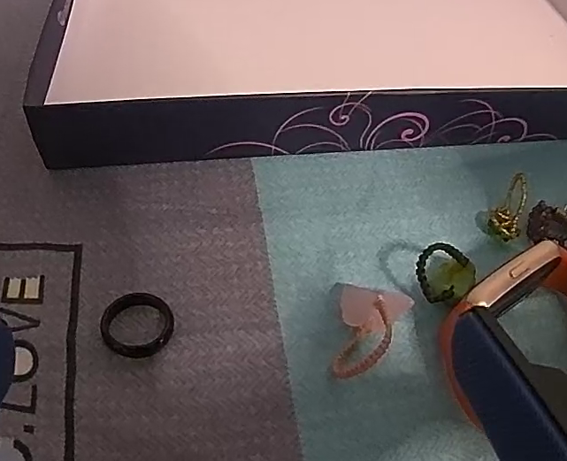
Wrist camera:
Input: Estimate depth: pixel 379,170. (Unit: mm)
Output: It's about 205 mm away.
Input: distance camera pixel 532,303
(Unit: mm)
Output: It's roughly 173 mm from the lens.
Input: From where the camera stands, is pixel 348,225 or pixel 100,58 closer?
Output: That's pixel 348,225.
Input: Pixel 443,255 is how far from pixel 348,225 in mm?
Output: Just about 35 mm.
